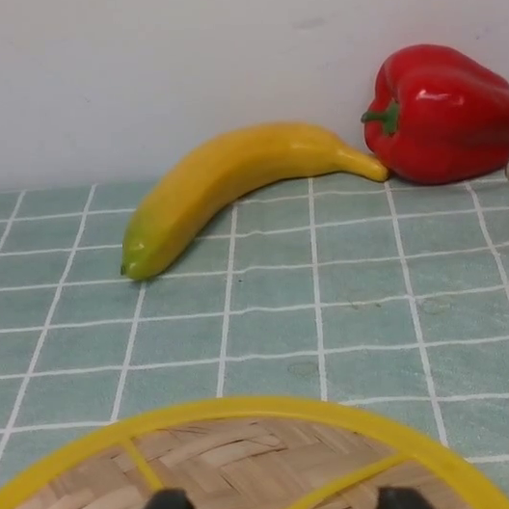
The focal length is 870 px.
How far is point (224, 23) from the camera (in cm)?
52.4
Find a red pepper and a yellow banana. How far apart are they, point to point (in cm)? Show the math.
Red pepper: pixel (440, 113), depth ≈ 49.3 cm
Yellow banana: pixel (232, 186), depth ≈ 52.6 cm
Offset in the image plane ≈ 12.4 cm
Depth offset = 52.6 − 49.3 = 3.3 cm
Distance = √(offset in the image plane² + depth offset²) = √(12.4² + 3.3²) = 12.8 cm
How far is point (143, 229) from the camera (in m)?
0.47
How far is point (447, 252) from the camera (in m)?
0.47
